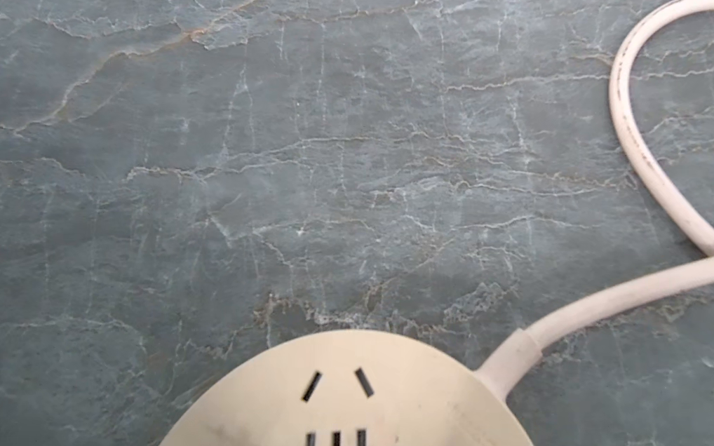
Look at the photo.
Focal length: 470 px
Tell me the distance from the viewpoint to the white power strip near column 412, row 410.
11.6 cm
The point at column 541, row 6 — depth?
19.3 cm
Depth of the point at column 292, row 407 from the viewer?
12.4 cm
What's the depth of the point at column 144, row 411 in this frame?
16.6 cm
